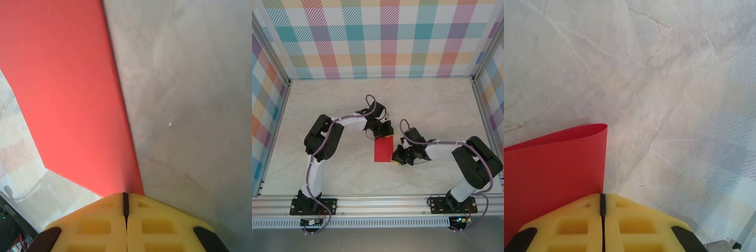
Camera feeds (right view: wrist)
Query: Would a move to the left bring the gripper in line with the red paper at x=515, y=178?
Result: yep
